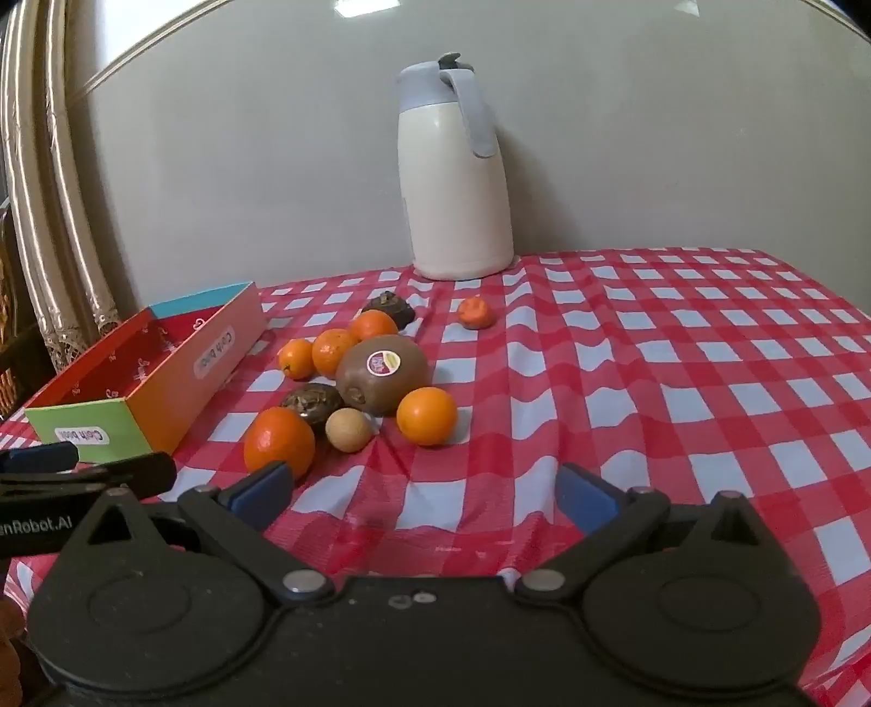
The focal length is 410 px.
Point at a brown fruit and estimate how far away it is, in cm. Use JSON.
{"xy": [382, 369], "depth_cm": 22.8}
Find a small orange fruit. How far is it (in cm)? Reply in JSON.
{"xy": [428, 411], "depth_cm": 20.4}
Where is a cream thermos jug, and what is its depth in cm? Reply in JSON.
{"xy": [452, 173], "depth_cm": 38.9}
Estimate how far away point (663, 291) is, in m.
0.350
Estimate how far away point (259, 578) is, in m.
0.055
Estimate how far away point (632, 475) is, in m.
0.164
